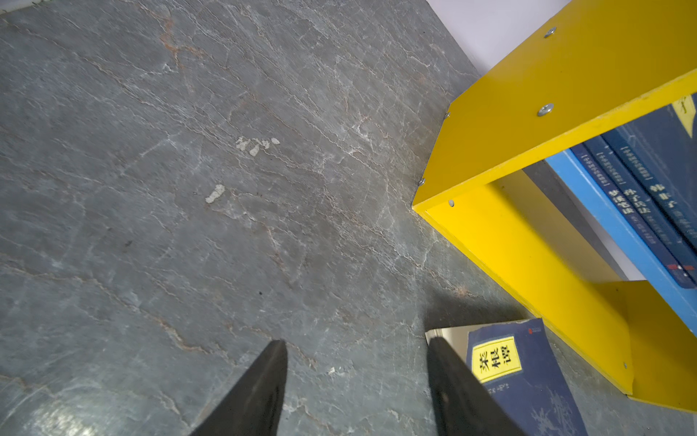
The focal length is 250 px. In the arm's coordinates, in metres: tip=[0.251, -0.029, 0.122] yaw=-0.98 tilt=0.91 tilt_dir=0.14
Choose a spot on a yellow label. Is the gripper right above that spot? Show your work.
Yellow label: pixel (494, 355)
Going straight down, the gripper lands at: (277, 330)
Gap right in the picture ≈ 0.205 m
Gap up in the picture ≈ -0.029 m
Picture right, in the arm's axes = (cos(yaw), sin(yaw)) = (cos(-0.98), sin(-0.98)) = (0.557, -0.830)
Picture up, in the arm's axes = (-sin(yaw), cos(yaw)) = (0.830, 0.557)
Move = gap right * picture right + gap up * picture up = 0.205 * (0.557, -0.830) + (-0.029) * (0.830, 0.557) = (0.090, -0.186) m
Goal = tip + move = (0.251, -0.029) + (0.090, -0.186) = (0.341, -0.215) m
Distance to move = sqrt(0.090^2 + (-0.186)^2) = 0.207 m
Lined up (within 0.02 m)? 0.207 >= 0.02, so no
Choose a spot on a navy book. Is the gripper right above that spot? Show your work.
Navy book: pixel (601, 177)
Going straight down, the gripper lands at: (277, 330)
Gap right in the picture ≈ 0.181 m
Gap up in the picture ≈ 0.096 m
Picture right, in the arm's axes = (cos(yaw), sin(yaw)) = (cos(-0.98), sin(-0.98)) = (0.557, -0.830)
Picture up, in the arm's axes = (-sin(yaw), cos(yaw)) = (0.830, 0.557)
Move = gap right * picture right + gap up * picture up = 0.181 * (0.557, -0.830) + 0.096 * (0.830, 0.557) = (0.180, -0.097) m
Goal = tip + move = (0.251, -0.029) + (0.180, -0.097) = (0.431, -0.126) m
Distance to move = sqrt(0.180^2 + (-0.097)^2) = 0.204 m
Lined up (within 0.02 m)? 0.204 >= 0.02, so no
